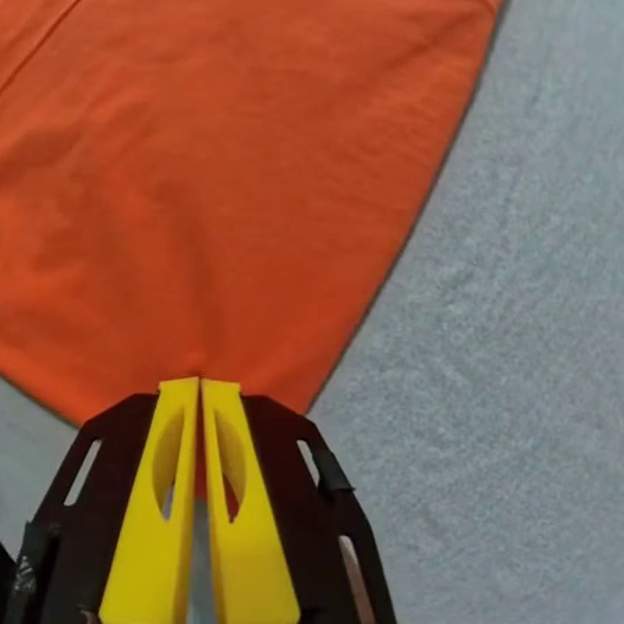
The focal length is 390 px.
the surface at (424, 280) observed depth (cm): 26
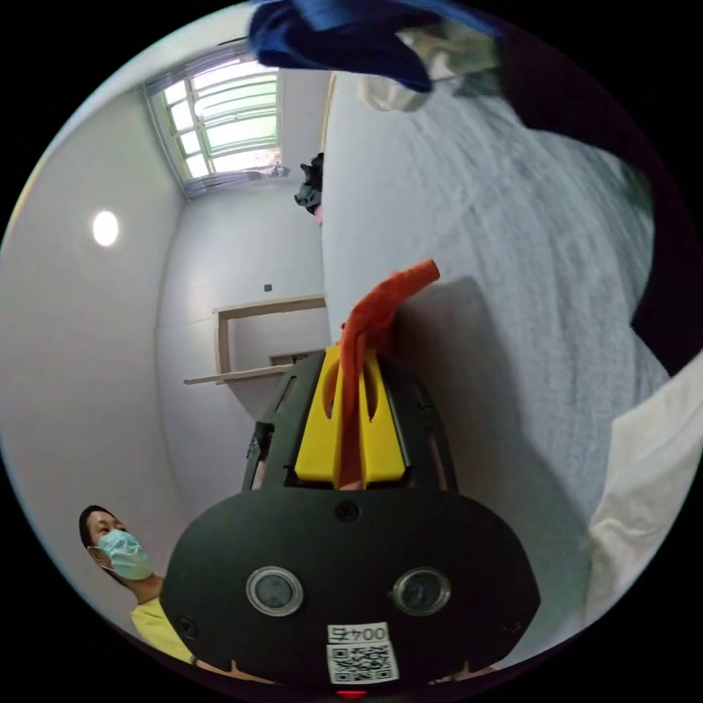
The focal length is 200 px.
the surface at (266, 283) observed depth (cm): 314
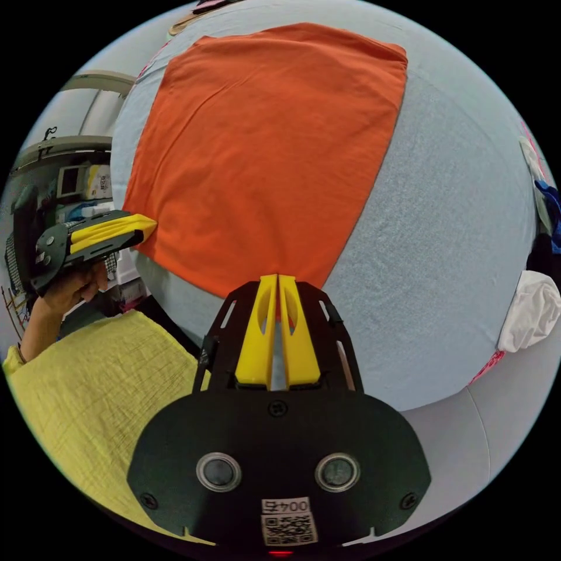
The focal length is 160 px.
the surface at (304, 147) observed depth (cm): 18
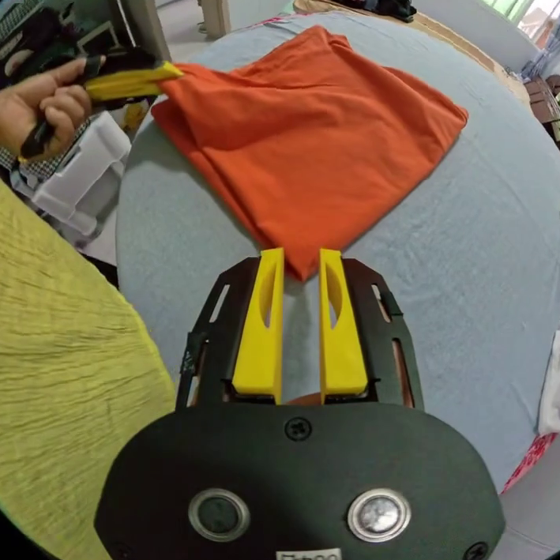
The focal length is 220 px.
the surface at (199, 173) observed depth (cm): 33
